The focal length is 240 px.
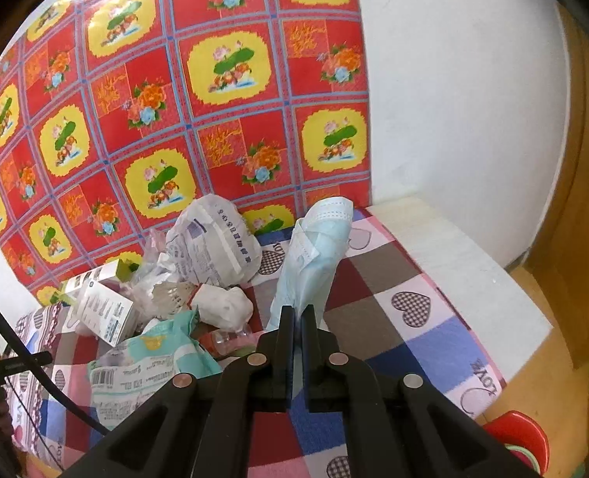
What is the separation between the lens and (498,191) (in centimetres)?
56.8

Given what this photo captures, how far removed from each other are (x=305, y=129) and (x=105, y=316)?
41.3cm

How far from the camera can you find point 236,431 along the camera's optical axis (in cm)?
4.4

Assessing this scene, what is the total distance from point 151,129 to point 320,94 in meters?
0.253

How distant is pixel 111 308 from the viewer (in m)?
0.261

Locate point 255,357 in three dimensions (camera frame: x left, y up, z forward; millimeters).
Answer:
(14, -42, 77)

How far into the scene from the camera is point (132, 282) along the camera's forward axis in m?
0.331

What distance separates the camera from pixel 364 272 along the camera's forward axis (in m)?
0.318

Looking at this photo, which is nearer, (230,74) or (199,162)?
(230,74)

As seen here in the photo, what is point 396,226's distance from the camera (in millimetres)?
384

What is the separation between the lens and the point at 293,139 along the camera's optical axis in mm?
347

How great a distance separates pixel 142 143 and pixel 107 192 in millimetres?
102

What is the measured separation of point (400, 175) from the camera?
439mm

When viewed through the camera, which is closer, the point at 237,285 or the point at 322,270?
the point at 322,270

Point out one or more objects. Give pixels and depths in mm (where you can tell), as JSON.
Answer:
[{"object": "shuttlecock", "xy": [171, 297], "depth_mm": 289}, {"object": "small clear bottle", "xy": [229, 340]}, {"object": "red stool", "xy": [520, 436]}, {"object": "pale blue face mask", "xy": [317, 245]}, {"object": "white wall", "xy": [455, 106], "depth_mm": 367}, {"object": "cloth", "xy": [380, 305], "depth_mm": 273}]

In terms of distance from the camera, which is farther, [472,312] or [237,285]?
[237,285]

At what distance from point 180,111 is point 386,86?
32.7 cm

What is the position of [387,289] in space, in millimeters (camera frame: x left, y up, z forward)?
(-119, -64, 289)
